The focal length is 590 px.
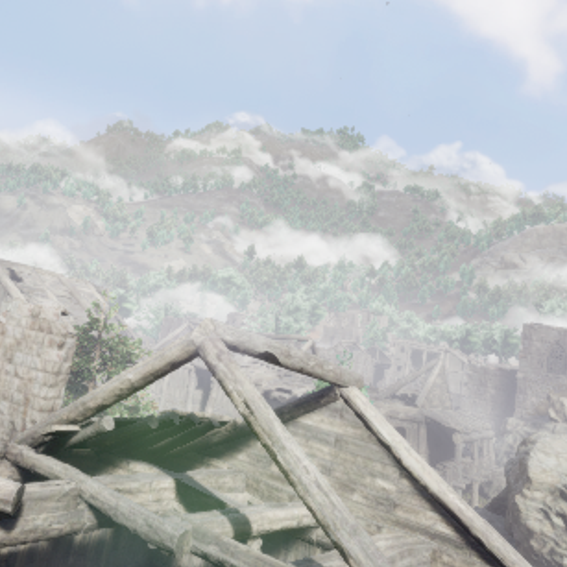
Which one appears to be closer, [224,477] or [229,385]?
[229,385]

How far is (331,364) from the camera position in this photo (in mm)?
13001

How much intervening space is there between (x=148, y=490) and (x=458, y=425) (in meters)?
27.3

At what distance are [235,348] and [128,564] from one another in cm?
782

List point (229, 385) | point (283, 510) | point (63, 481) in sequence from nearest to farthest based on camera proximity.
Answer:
point (229, 385), point (63, 481), point (283, 510)

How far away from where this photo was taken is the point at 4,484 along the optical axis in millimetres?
8485

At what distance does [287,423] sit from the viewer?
14.3 m

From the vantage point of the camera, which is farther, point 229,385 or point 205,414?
point 205,414

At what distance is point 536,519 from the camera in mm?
20663

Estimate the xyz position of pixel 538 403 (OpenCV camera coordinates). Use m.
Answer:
(22.41, 10.58, 57.84)

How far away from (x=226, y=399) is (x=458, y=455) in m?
15.5

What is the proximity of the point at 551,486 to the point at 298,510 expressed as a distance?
477 inches

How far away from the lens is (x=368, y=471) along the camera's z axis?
1300 cm

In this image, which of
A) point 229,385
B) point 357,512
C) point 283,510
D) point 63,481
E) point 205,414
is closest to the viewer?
point 229,385

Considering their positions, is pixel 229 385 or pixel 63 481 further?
pixel 63 481

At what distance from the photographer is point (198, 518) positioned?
1012 cm

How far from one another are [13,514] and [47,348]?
5.44 metres

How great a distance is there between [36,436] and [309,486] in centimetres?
616

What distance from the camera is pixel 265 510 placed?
1143cm

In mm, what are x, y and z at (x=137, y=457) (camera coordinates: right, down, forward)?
(-3662, 4233, 14579)

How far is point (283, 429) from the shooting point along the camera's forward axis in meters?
8.93

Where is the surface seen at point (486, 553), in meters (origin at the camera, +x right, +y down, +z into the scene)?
(3.50, 4.75, 11.55)

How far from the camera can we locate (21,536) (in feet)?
30.3
